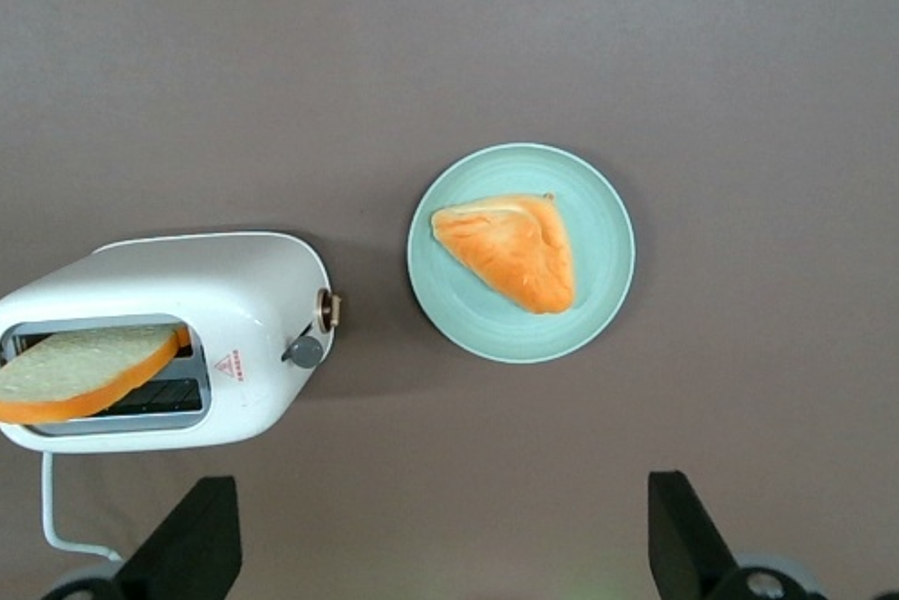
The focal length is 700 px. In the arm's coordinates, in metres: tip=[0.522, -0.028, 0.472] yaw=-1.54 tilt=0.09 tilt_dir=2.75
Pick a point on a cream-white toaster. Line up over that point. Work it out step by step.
Cream-white toaster: pixel (179, 291)
Spot straight below the gripper: (504, 177)
Offset right in the picture ≈ -0.224 m
Offset up in the picture ≈ -0.057 m
Picture right, in the arm's axes = (cos(yaw), sin(yaw)) = (cos(-1.54), sin(-1.54)) = (0.031, -1.000)
Picture up, in the arm's axes = (-sin(yaw), cos(yaw)) = (1.000, 0.031)
Move = offset right × picture right + offset up × picture up = -0.224 × (0.031, -1.000) + (-0.057) × (1.000, 0.031) = (-0.064, 0.222) m
New position = tip + move = (0.522, -0.028) + (-0.064, 0.222) = (0.458, 0.194) m
Distance to move = √((-0.064)² + 0.222²) = 0.231 m
Lined up before moving (within 0.02 m)? 0.231 ≥ 0.02, so no
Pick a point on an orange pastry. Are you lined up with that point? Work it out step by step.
Orange pastry: pixel (513, 252)
Spot straight below the gripper: (504, 177)
Offset right in the picture ≈ 0.008 m
Offset up in the picture ≈ -0.058 m
Picture right, in the arm's axes = (cos(yaw), sin(yaw)) = (cos(-1.54), sin(-1.54)) = (0.031, -1.000)
Picture up, in the arm's axes = (-sin(yaw), cos(yaw)) = (1.000, 0.031)
Move = offset right × picture right + offset up × picture up = 0.008 × (0.031, -1.000) + (-0.058) × (1.000, 0.031) = (-0.058, -0.010) m
New position = tip + move = (0.522, -0.028) + (-0.058, -0.010) = (0.464, -0.038) m
Distance to move = √((-0.058)² + (-0.010)²) = 0.059 m
Lined up (within 0.02 m)? 0.059 ≥ 0.02, so no
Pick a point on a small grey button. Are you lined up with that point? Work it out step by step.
Small grey button: pixel (302, 351)
Spot straight below the gripper: (504, 177)
Offset right in the picture ≈ -0.145 m
Offset up in the picture ≈ -0.107 m
Picture right, in the arm's axes = (cos(yaw), sin(yaw)) = (cos(-1.54), sin(-1.54)) = (0.031, -1.000)
Picture up, in the arm's axes = (-sin(yaw), cos(yaw)) = (1.000, 0.031)
Move = offset right × picture right + offset up × picture up = -0.145 × (0.031, -1.000) + (-0.107) × (1.000, 0.031) = (-0.111, 0.142) m
New position = tip + move = (0.522, -0.028) + (-0.111, 0.142) = (0.411, 0.114) m
Distance to move = √((-0.111)² + 0.142²) = 0.180 m
Lined up (within 0.02 m)? 0.180 ≥ 0.02, so no
